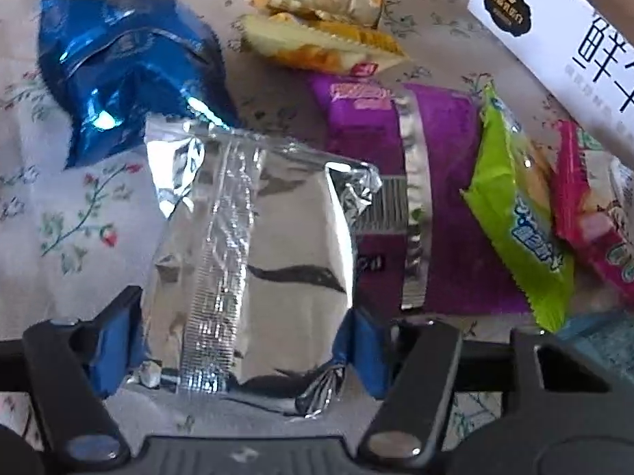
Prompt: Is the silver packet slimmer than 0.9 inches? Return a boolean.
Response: false

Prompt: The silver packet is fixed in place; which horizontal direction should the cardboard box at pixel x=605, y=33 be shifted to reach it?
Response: left

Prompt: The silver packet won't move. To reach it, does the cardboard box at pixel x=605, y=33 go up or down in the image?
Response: down

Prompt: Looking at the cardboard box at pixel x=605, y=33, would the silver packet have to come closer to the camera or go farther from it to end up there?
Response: farther

